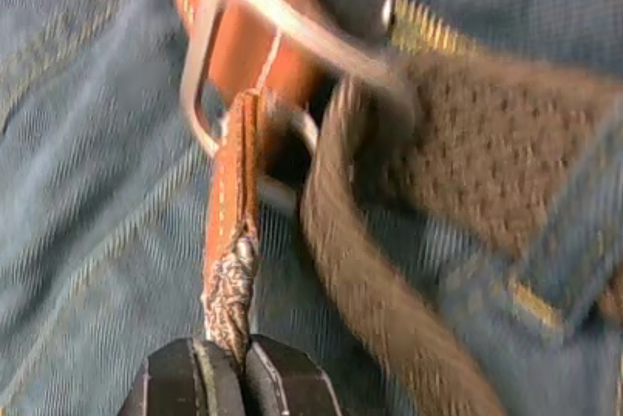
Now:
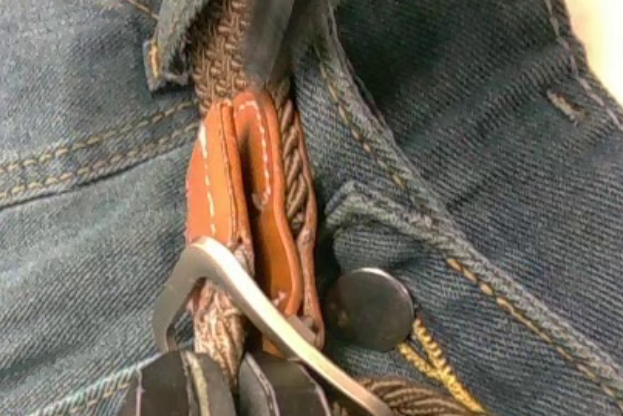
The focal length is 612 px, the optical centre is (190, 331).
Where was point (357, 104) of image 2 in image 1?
out of view
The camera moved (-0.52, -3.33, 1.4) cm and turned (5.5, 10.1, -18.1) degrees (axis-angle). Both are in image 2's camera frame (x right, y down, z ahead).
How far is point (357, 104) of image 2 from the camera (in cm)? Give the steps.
Same point in image 1: out of view, so can't triangulate
Estimated depth: about 10.0 cm
